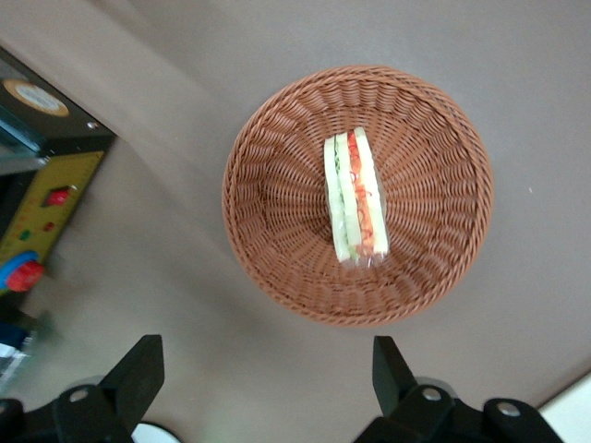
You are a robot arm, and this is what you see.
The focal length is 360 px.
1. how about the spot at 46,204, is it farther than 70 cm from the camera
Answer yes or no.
no
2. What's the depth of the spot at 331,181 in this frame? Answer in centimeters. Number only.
37.2
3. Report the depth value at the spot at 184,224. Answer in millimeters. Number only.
480
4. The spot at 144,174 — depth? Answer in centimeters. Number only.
46.6
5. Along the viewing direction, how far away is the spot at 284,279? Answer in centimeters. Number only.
44.8
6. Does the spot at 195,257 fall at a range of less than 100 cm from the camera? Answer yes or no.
yes
